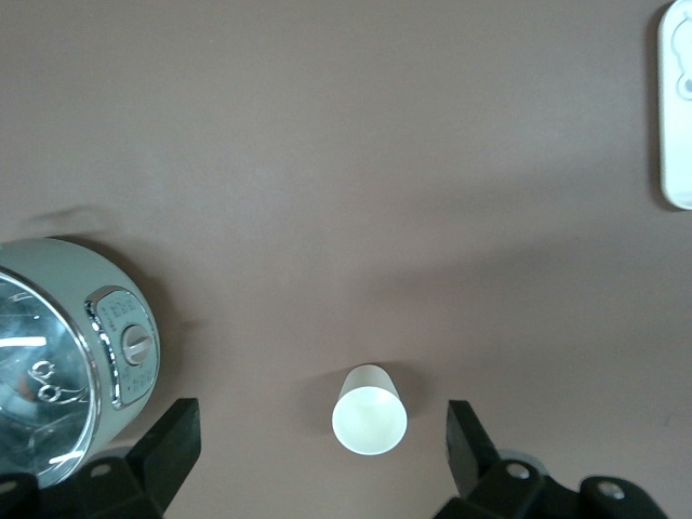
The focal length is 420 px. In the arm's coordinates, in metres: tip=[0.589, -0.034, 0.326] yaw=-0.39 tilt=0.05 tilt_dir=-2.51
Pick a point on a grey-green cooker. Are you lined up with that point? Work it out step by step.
Grey-green cooker: at (65, 358)
Spot straight below the gripper: (347, 281)
Offset right in the image ~ -0.289 m
Offset up in the image ~ -0.063 m
Image right, in the arm's axes = (cos(yaw), sin(yaw)) = (cos(-0.39), sin(-0.39)) = (0.925, -0.380)
Image up, in the arm's axes = (-sin(yaw), cos(yaw)) = (0.380, 0.925)
Move = offset right * image right + offset up * image up = -0.289 * (0.925, -0.380) + (-0.063) * (0.380, 0.925) = (-0.291, 0.052) m
Goal = tip + move = (0.589, -0.034) + (-0.291, 0.052) = (0.298, 0.018) m
Length of the move = sqrt((-0.291)**2 + 0.052**2) = 0.296 m
Lined up (within 0.02 m)? 0.296 >= 0.02, so no
